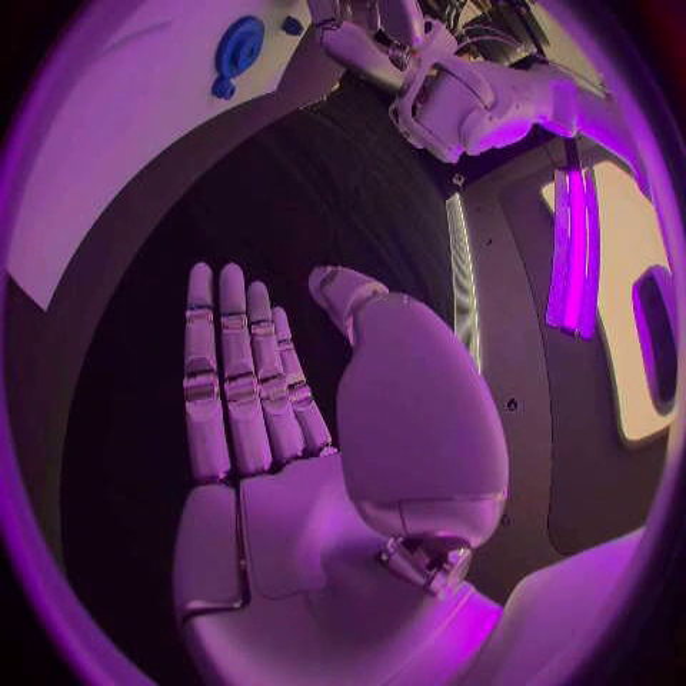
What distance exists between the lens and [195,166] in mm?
186
